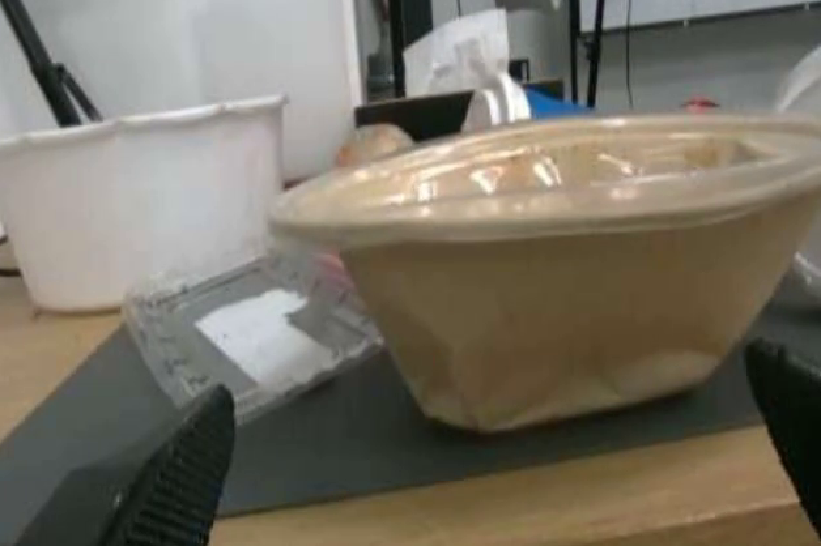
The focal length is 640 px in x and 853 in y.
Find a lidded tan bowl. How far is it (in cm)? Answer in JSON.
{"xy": [577, 259], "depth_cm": 16.9}
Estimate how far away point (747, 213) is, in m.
0.17
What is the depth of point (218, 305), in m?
0.37
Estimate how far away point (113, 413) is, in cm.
26.5
